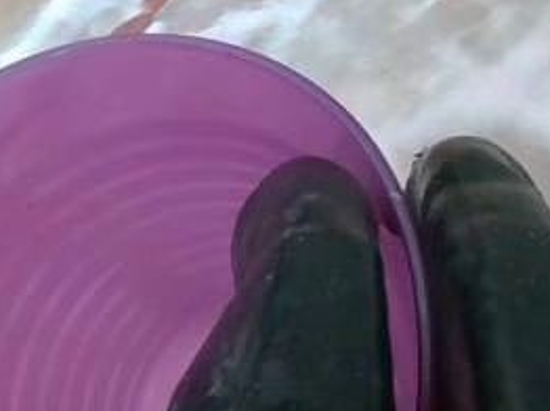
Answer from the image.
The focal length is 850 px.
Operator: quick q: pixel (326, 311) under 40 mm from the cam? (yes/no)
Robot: no
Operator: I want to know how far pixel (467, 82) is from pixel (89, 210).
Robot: That's roughly 109 mm.
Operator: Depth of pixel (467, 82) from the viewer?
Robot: The depth is 209 mm.
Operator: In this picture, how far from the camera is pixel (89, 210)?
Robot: I'd say 136 mm.
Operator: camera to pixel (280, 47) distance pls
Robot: About 243 mm from the camera.
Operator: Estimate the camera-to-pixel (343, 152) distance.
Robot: Around 104 mm.
